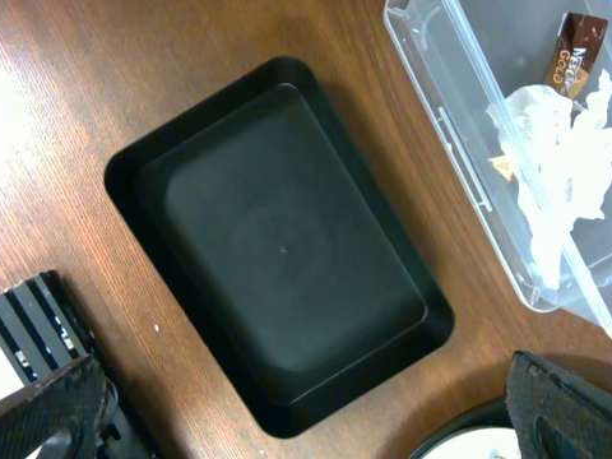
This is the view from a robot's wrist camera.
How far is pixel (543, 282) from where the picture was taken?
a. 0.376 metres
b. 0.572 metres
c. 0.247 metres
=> a
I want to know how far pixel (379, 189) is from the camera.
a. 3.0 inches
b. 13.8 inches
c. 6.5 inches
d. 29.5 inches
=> b
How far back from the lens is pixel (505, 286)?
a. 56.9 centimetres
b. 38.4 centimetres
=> b
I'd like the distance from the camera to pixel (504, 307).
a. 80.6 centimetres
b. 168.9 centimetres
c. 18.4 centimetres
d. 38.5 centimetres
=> d
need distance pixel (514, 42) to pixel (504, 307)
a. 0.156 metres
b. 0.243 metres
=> b
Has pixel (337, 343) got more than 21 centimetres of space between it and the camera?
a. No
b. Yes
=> b
